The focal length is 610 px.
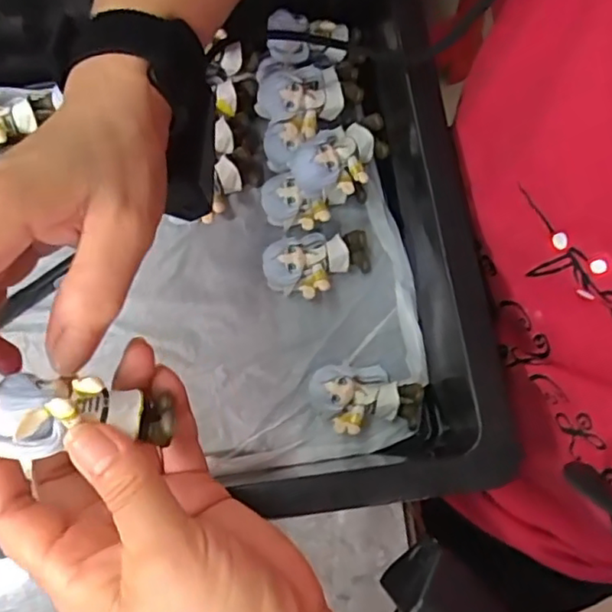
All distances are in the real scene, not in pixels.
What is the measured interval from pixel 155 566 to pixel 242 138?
27.4 cm

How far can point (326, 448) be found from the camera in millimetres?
349

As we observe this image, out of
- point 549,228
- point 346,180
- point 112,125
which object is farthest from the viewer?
point 346,180

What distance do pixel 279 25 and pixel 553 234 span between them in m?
0.209

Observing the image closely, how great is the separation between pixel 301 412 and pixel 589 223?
7.33 inches

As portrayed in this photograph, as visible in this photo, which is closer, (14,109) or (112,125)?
(112,125)

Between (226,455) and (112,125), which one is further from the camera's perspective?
(226,455)

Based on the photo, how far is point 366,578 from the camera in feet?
1.126

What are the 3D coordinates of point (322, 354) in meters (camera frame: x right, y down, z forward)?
(0.010, 0.029, 0.360)

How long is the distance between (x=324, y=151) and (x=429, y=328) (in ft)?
0.380

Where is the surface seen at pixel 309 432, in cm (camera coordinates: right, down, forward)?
(0.2, 7.3, 35.2)

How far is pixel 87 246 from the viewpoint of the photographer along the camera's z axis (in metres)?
0.205

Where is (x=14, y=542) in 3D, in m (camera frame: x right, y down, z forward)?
(-0.097, 0.079, 0.202)

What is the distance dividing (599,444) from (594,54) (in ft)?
0.532

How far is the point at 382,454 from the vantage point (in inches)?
13.63

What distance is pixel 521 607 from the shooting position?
1.717 ft

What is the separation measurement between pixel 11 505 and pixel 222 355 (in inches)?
6.52

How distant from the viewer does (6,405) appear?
201mm

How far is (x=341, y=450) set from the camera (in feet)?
1.143

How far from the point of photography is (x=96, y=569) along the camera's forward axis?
0.194 meters

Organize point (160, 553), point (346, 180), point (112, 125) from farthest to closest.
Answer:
point (346, 180) > point (112, 125) > point (160, 553)

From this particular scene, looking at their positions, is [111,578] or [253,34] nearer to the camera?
[111,578]

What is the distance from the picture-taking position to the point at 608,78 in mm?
227
